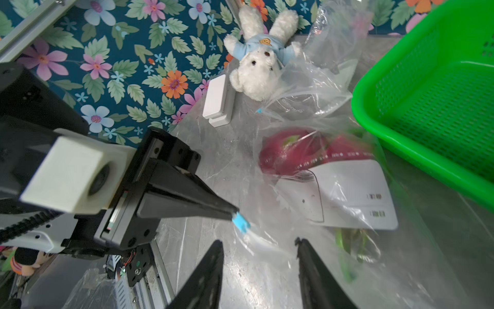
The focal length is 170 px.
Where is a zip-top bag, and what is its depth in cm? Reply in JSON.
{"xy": [395, 249], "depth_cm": 23.5}
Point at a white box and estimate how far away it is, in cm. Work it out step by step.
Pixel: (217, 99)
Endpoints: (214, 127), (225, 74)
Size in the image = sqrt((225 - 214)**2 + (127 - 74)**2) = 54 px
Real size ~ 15.9 cm
Depth = focal length * real size / size in the image = 170 * 15.9 / 54 = 50.1 cm
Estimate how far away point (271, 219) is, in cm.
33.3
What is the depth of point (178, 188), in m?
0.156
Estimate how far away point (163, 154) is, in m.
0.183
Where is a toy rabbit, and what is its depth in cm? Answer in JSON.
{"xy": [261, 61], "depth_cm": 42.0}
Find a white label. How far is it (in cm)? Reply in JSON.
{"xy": [355, 192], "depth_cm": 19.2}
